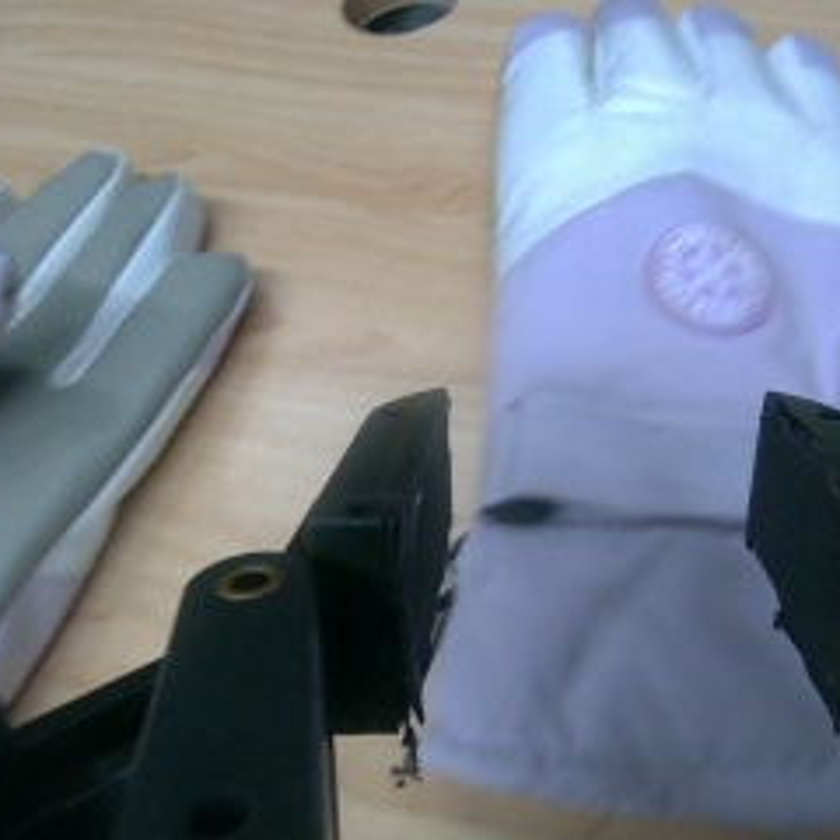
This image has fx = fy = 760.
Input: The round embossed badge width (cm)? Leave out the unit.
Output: 2.8
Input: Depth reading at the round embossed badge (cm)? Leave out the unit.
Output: 17.4
